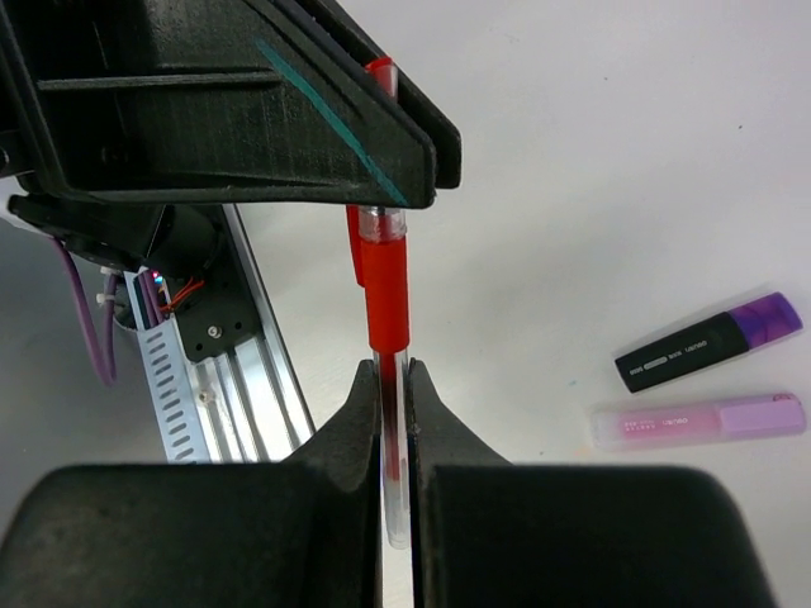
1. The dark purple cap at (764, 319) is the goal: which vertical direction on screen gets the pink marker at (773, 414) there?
up
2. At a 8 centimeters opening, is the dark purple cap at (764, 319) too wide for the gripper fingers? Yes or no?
no
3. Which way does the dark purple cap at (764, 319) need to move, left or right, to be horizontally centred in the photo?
left
